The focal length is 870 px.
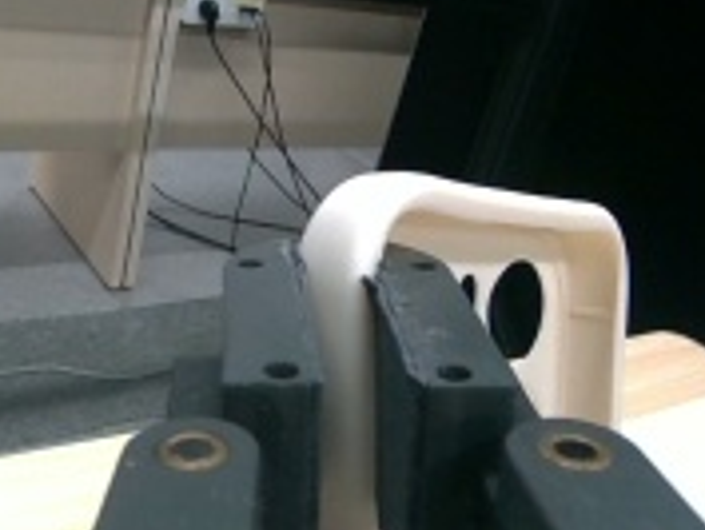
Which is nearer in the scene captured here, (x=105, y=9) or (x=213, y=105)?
(x=105, y=9)

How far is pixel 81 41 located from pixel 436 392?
5.254ft

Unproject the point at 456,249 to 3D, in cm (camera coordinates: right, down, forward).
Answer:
(1.6, -0.3, 14.1)

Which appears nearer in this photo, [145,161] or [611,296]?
[611,296]

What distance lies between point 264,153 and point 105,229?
0.385 metres

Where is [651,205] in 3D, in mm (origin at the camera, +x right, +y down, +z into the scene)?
(464, -94, 1416)

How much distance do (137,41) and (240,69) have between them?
0.718ft

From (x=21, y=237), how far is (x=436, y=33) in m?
1.097

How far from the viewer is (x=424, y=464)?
80mm

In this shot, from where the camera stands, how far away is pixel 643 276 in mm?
1437

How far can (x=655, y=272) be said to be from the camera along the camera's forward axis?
55.93 inches

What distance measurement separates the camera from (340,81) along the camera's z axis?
1.876m

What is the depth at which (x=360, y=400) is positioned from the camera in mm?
97

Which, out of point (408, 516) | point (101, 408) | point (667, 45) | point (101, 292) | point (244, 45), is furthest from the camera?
point (101, 292)

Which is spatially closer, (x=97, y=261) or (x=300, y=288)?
(x=300, y=288)

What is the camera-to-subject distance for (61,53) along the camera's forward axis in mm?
1533

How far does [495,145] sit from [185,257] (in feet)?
2.831

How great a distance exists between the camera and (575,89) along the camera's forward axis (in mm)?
1493

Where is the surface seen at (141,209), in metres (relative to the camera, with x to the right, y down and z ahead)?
(-0.449, -0.118, 1.795)

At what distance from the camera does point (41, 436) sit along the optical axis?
1404 mm

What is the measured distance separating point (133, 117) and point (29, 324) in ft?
1.513

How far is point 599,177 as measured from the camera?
1.478 metres

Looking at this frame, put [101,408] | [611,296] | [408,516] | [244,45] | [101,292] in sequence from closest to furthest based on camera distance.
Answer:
[408,516] → [611,296] → [101,408] → [244,45] → [101,292]
